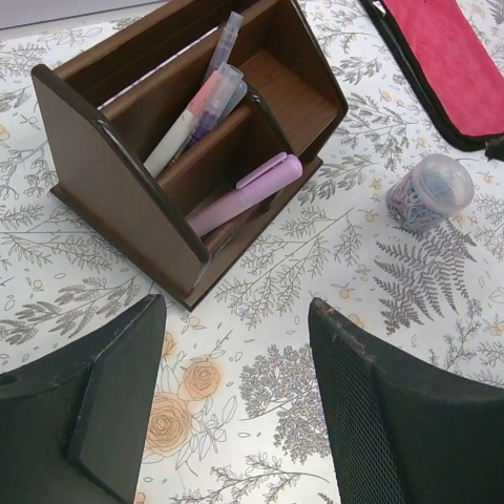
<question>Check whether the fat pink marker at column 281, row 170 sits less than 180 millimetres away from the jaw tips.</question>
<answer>yes</answer>
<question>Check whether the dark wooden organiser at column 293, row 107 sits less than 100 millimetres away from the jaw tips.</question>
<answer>no</answer>
